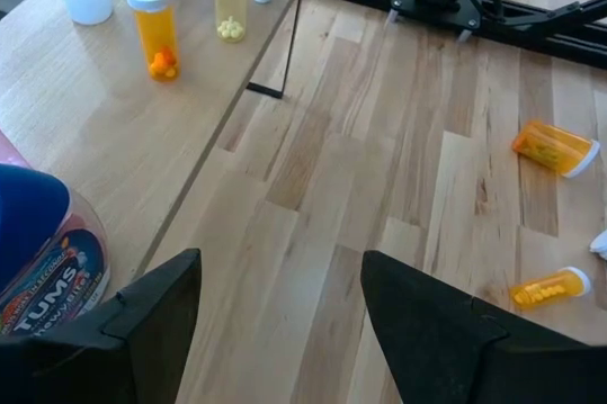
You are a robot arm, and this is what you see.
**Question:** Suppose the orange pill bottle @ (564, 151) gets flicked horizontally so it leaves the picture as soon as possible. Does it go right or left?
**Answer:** right

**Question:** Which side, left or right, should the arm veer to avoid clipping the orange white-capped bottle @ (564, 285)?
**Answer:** left

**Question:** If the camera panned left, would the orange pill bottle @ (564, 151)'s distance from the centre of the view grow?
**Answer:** yes

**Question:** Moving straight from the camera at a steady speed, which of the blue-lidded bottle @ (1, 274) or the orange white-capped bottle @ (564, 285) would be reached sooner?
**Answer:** the blue-lidded bottle

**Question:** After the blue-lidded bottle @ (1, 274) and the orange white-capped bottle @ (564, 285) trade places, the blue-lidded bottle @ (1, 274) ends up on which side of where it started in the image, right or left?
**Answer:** right

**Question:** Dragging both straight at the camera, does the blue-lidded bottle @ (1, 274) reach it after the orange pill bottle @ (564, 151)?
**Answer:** no

